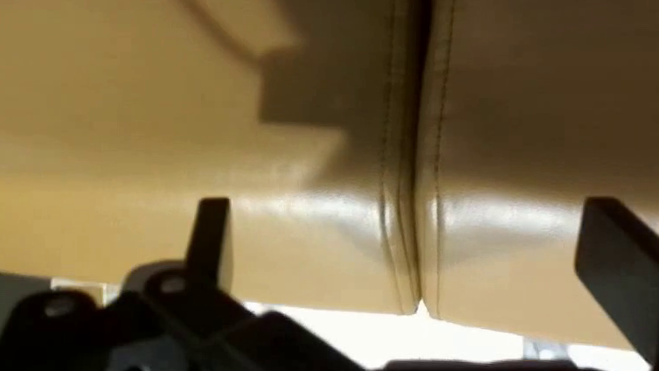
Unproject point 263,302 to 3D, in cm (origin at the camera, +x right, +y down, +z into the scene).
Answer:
(-3.8, 6.6, 36.6)

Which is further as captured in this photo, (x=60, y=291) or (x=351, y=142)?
(x=351, y=142)

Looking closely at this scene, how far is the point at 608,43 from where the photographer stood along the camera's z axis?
0.846 feet

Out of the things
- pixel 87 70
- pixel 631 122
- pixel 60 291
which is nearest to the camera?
pixel 60 291

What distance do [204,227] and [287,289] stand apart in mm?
214

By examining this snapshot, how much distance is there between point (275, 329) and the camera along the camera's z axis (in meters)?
0.095

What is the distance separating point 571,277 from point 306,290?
0.130m

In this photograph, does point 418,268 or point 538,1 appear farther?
point 418,268

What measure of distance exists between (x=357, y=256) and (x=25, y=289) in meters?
2.392

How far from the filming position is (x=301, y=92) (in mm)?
275

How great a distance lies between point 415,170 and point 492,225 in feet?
0.128

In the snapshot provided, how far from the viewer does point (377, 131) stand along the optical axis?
0.270 m

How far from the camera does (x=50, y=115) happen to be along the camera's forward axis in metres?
0.299

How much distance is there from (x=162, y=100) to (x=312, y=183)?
3.11 inches

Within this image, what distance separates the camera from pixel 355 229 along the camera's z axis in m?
0.287

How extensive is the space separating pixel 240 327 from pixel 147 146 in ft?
0.685

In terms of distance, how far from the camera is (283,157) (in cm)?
27.8

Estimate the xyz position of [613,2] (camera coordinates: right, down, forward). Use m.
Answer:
(0.112, -0.073, 0.260)

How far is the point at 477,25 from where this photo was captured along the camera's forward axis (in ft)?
0.882

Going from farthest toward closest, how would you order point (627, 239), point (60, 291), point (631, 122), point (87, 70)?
point (87, 70) → point (631, 122) → point (627, 239) → point (60, 291)

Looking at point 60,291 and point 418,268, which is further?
point 418,268

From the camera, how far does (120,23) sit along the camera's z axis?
29.6cm

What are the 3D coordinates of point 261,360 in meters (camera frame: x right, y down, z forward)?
(-0.009, 0.024, 0.088)
